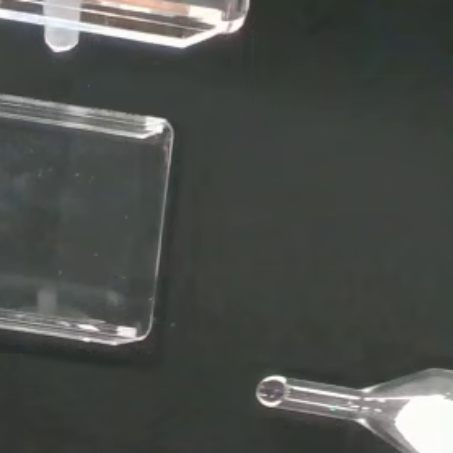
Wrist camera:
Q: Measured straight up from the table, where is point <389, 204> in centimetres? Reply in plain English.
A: Point <389, 204> is 0.0 cm above the table.
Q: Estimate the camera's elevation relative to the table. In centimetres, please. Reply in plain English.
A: The lens's height over the table is 35.4 cm.
